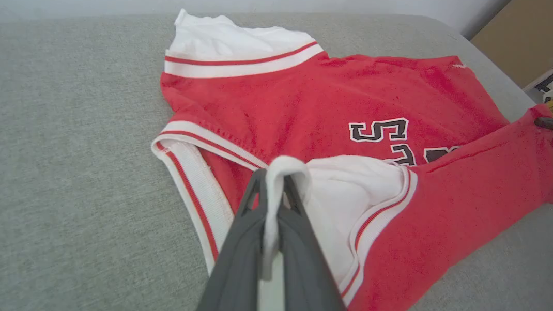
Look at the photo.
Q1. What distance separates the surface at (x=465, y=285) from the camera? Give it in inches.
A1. That's 7.8 in.

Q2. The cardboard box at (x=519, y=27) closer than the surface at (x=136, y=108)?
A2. no

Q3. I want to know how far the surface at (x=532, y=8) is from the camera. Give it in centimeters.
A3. Depth: 72.5 cm.

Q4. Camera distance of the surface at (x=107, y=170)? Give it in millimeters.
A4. About 159 mm from the camera.

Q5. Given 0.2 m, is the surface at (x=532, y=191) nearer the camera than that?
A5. no

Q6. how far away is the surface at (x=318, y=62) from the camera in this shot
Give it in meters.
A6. 0.257 m or so.

